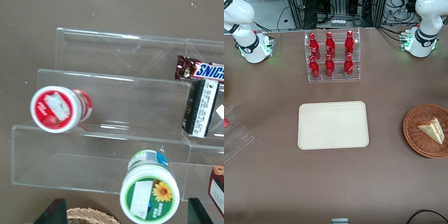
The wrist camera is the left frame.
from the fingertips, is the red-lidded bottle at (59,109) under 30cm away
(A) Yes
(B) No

(A)

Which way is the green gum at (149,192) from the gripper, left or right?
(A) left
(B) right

(B)

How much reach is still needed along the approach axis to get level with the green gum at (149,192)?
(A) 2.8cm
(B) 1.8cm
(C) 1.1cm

(A)

